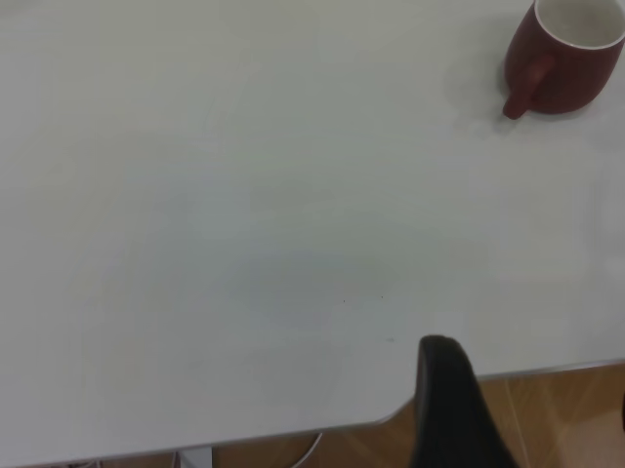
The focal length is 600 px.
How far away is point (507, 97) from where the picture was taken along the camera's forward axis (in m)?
0.585

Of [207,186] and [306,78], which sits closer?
[207,186]

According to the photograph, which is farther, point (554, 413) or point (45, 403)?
point (554, 413)

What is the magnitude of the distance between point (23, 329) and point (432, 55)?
0.454 metres

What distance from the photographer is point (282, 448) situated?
140.6cm

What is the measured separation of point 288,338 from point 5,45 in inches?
16.91

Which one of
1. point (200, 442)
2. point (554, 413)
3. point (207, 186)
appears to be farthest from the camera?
point (554, 413)

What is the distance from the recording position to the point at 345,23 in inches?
24.68

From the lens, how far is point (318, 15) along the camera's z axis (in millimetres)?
632

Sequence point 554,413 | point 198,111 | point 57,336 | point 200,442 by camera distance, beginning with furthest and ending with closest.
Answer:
1. point 554,413
2. point 198,111
3. point 57,336
4. point 200,442

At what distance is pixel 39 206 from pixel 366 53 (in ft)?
1.131

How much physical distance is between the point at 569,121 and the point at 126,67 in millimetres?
435

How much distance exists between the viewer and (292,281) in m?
0.503

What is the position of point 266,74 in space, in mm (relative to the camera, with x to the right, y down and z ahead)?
(-53, -167, 598)

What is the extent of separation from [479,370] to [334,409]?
11.8 centimetres

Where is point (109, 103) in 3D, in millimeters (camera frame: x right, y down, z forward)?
(-203, -133, 584)

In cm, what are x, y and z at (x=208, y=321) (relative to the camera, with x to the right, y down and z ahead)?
(-9.0, 6.6, 48.9)

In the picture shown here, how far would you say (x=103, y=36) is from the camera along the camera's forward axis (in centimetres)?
62.1

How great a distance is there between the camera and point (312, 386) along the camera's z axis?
0.466 metres

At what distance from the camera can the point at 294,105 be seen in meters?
0.582

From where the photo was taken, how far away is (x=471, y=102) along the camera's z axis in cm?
58.2

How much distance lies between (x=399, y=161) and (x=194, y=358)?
0.253 metres

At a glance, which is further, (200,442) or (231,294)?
(231,294)
